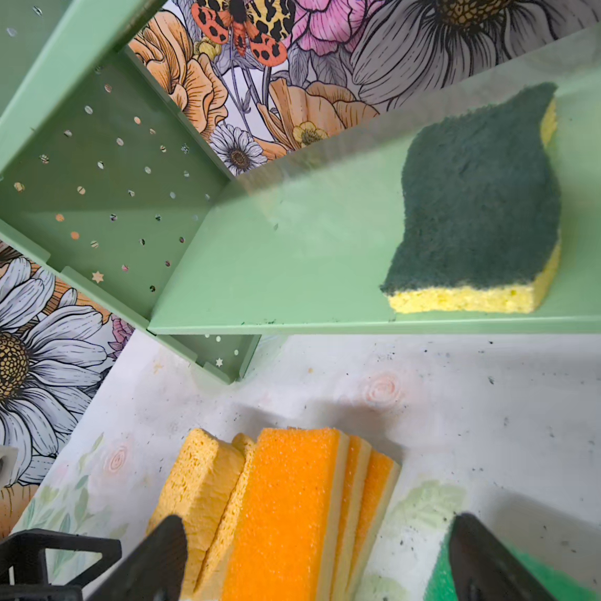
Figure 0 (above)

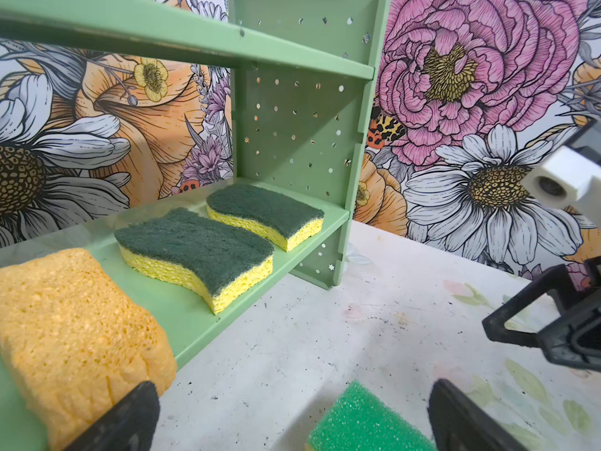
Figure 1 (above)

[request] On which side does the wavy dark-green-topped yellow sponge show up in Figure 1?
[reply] Left
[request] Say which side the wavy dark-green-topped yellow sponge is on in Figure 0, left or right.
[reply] Right
